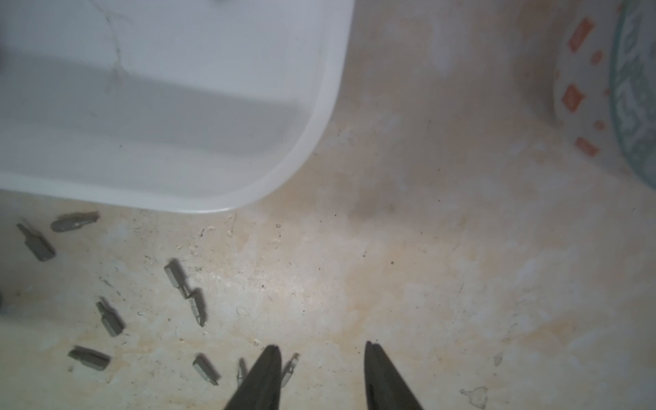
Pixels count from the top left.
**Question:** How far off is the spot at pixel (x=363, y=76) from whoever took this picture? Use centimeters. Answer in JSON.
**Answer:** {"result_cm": 12.8}

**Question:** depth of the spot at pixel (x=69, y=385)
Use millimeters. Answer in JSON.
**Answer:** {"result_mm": 172}

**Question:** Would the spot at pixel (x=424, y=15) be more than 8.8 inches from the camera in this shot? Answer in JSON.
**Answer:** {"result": false}

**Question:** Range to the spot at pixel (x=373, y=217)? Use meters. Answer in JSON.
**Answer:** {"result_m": 0.148}

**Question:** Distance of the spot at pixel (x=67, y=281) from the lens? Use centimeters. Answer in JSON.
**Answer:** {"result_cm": 15.2}

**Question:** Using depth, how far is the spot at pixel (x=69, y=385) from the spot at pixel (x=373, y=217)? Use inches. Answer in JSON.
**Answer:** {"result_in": 10.0}

